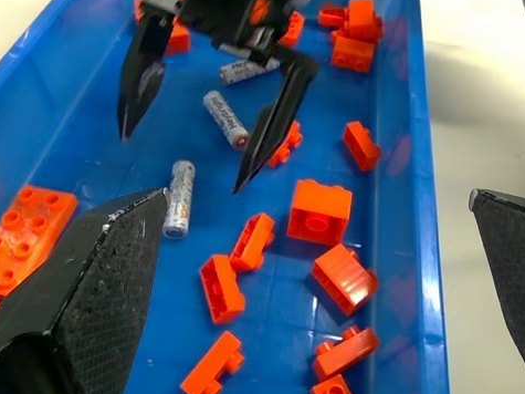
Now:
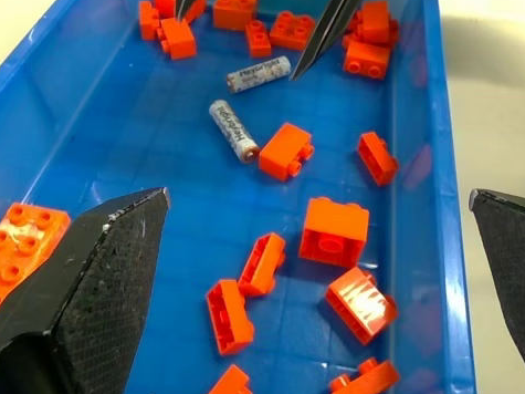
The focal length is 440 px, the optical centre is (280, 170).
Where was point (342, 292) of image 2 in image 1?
[327, 267]
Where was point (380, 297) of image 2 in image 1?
[363, 271]
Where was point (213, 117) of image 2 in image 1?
[207, 107]
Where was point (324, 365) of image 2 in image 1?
[310, 334]
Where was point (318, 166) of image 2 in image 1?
[306, 153]
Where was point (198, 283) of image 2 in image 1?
[192, 259]
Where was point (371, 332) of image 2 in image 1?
[354, 303]
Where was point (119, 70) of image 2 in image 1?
[117, 62]
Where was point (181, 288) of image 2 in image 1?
[177, 264]
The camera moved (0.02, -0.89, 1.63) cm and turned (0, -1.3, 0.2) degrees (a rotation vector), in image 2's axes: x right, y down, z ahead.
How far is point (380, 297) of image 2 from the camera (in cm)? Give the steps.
Same point in image 1: (363, 271)
Lens distortion: small
Corrected for the turn = (363, 271) rotated by (0, 1.3, -0.2) degrees = (374, 271)
Parallax in y = 271 - 297 = -26 px
Pixels from centre = 271 - 170 = 101 px
Depth = (focal length * move down - pixels from centre * move ahead) / parallax = (440 * (-0.89) - 101 * 1.63) / (-26) = (-391.6 - 164.63) / (-26) = -556.23 / (-26) = 21.4 cm
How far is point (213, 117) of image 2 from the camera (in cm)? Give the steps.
Same point in image 1: (207, 107)
Lens distortion: small
Corrected for the turn = (207, 107) rotated by (0, 1.3, -0.2) degrees = (217, 107)
Parallax in y = 107 - 117 = -10 px
Pixels from centre = 107 - 170 = -63 px
Depth = (focal length * move down - pixels from centre * move ahead) / parallax = (440 * (-0.89) - (-63) * 1.63) / (-10) = (-391.6 - (-102.69)) / (-10) = -288.91 / (-10) = 28.9 cm
